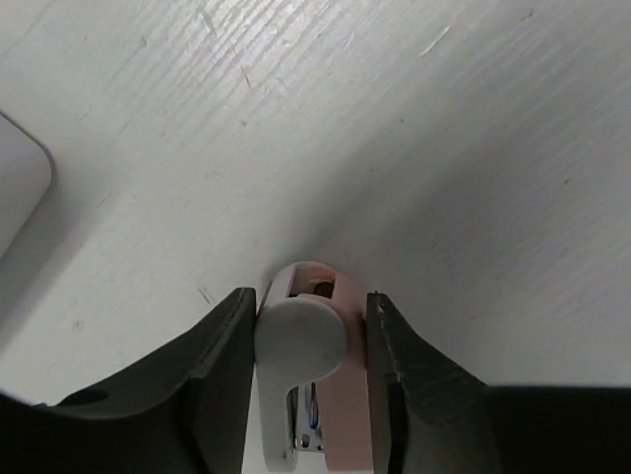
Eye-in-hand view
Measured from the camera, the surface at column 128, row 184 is 16.1 cm away.
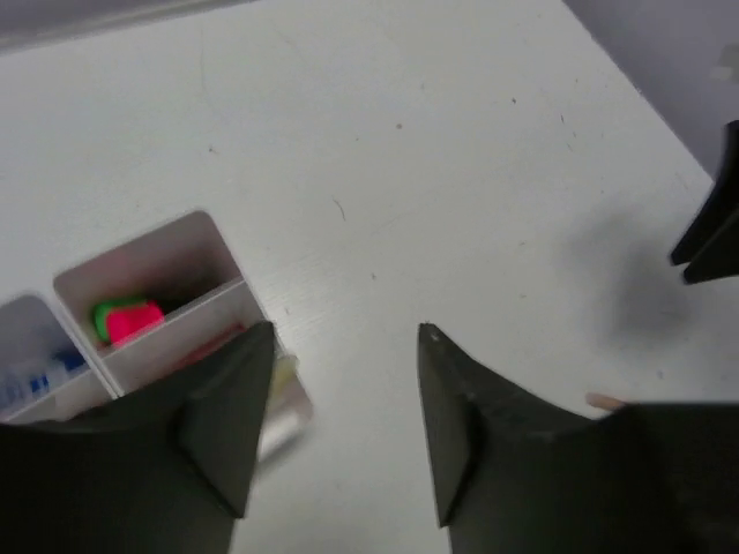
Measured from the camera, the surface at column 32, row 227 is 37.2 cm away.
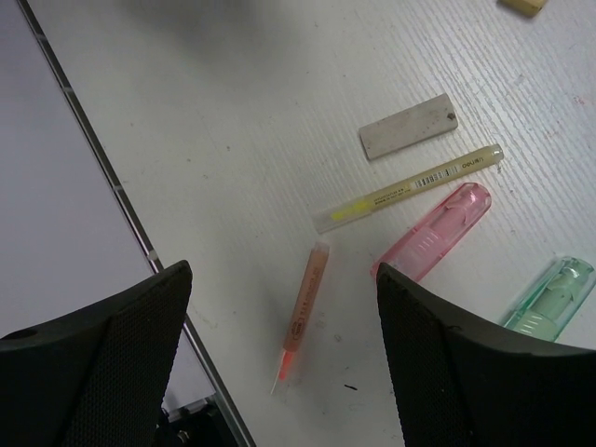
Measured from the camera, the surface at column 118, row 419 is 9.0 cm away.
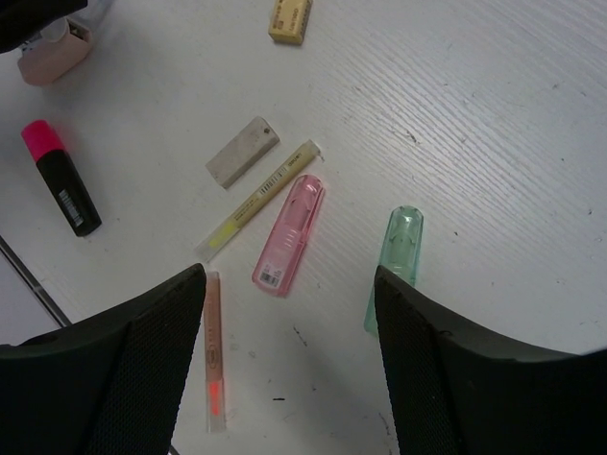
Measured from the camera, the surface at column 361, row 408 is 25.2 cm away.
